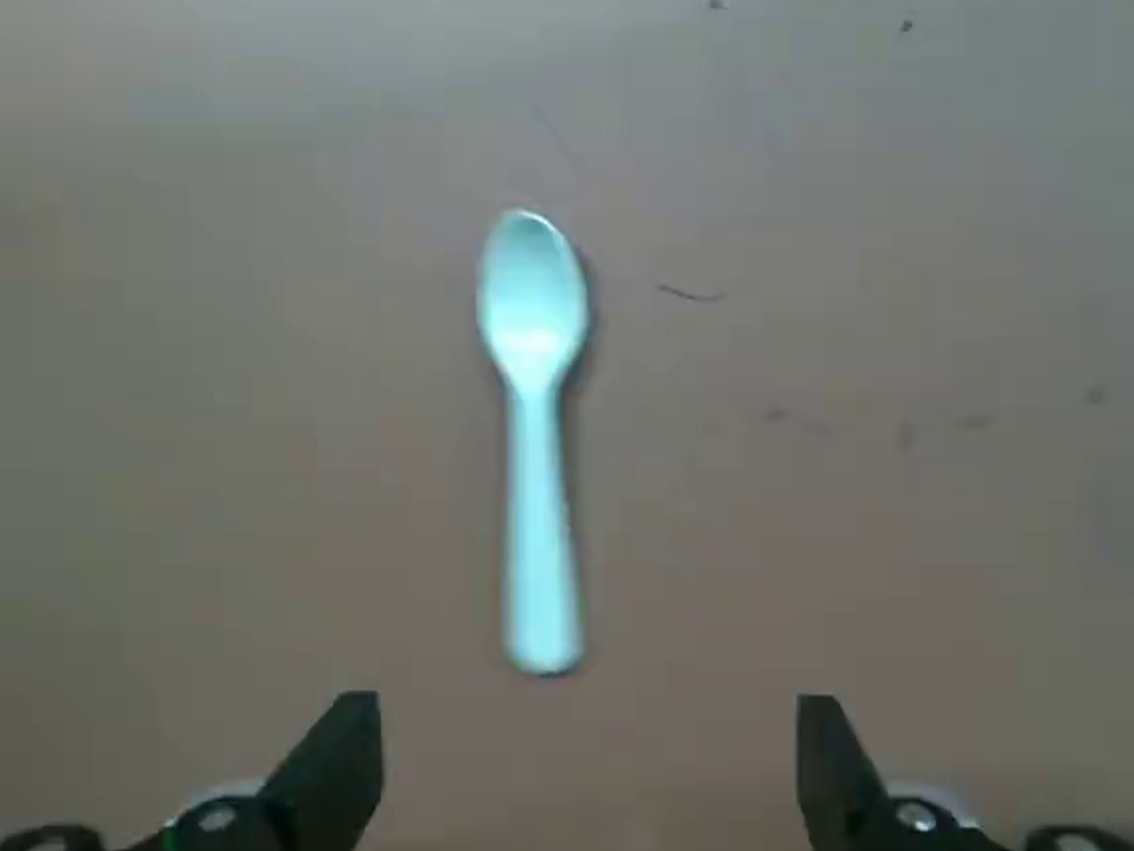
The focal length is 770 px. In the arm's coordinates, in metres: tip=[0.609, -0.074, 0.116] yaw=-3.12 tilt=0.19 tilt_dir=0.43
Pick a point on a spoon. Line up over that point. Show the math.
Spoon: pixel (536, 318)
Spot straight below the gripper: (668, 539)
Gap right in the image ~ -0.042 m
Gap up in the image ~ 0.075 m
Image right, in the arm's axes = (cos(yaw), sin(yaw)) = (cos(-3.12), sin(-3.12)) = (-1.000, -0.022)
Image up, in the arm's axes = (-sin(yaw), cos(yaw)) = (0.022, -1.000)
Move = gap right * image right + gap up * image up = -0.042 * (-1.000, -0.022) + 0.075 * (0.022, -1.000) = (0.044, -0.074) m
Target = tip + move = (0.609, -0.074) + (0.044, -0.074) = (0.653, -0.148) m
Length of the move = sqrt(0.044**2 + (-0.074)**2) = 0.086 m
Lined up before the move (within 0.02 m)? 0.086 >= 0.02, so no
